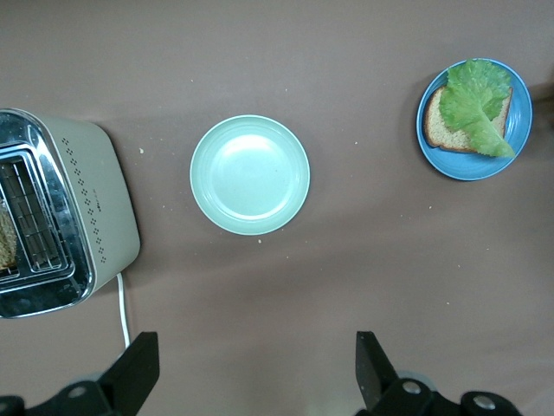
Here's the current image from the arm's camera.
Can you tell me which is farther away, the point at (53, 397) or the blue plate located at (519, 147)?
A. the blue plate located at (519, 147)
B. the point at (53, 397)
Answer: A.
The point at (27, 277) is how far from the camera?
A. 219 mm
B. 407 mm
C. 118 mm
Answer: B.
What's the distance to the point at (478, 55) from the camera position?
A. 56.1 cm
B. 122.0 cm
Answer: A.
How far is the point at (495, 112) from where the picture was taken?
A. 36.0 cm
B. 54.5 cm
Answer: B.
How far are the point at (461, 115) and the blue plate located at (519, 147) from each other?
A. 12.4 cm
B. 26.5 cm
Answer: A.
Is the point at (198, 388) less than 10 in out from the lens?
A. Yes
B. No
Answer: B.
